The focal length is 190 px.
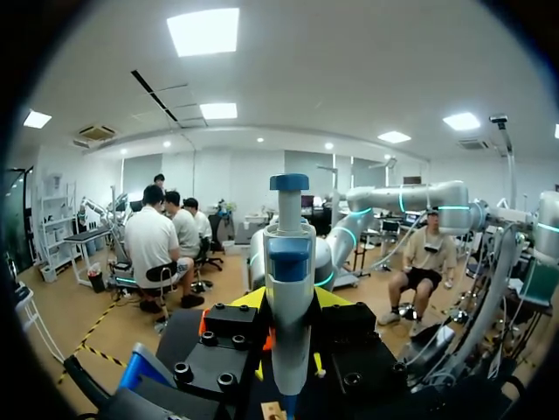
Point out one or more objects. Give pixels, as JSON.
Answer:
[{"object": "pipette", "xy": [288, 263]}]

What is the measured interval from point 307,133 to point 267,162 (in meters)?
1.852

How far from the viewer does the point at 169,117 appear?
2409 mm

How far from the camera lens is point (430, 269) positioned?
4.327 ft

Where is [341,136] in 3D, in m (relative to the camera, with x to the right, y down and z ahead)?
(1.242, -1.947, 3.941)

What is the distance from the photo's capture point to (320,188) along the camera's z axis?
5.893m

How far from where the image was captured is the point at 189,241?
2029 mm

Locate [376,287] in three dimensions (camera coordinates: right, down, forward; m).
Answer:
(1.245, 0.963, 2.274)

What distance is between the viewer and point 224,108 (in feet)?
7.896

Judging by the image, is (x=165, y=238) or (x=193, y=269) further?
(x=193, y=269)

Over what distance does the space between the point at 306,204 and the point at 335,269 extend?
5.152 metres

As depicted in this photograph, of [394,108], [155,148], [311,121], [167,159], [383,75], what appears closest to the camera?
[383,75]

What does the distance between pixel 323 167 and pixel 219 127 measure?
2.329 m

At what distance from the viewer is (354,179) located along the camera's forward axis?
6.030 meters

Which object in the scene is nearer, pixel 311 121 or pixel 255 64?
pixel 255 64

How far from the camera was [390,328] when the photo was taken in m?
1.395

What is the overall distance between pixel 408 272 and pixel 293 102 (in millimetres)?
2740

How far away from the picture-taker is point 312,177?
577.2 cm
